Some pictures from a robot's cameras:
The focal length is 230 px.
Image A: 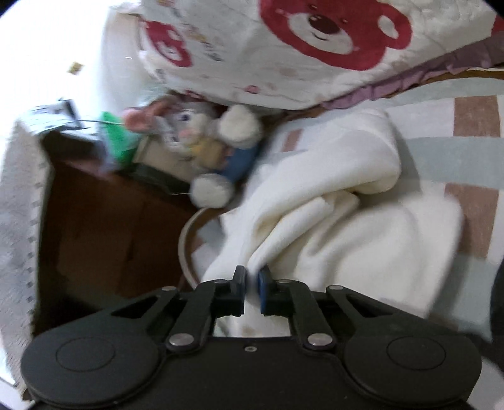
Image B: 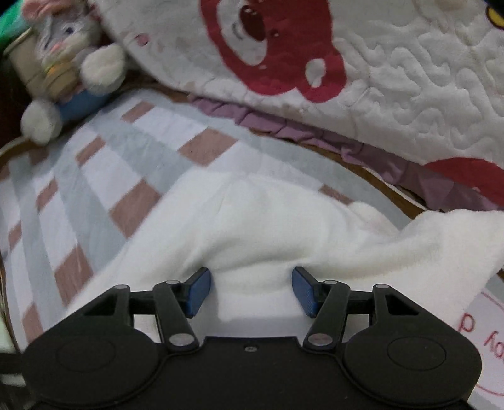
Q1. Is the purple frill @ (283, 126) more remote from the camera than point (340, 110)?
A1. yes

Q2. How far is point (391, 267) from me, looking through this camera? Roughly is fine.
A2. 5 inches

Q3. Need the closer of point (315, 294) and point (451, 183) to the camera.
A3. point (315, 294)

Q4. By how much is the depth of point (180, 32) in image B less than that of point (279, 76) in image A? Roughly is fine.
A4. 7 inches

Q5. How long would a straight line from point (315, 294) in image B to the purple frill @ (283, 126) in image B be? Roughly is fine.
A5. 11 inches

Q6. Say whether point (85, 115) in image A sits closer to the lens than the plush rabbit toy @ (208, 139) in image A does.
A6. no

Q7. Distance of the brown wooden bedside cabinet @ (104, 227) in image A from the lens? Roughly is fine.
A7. 23 inches

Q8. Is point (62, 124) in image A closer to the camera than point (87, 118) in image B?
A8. yes

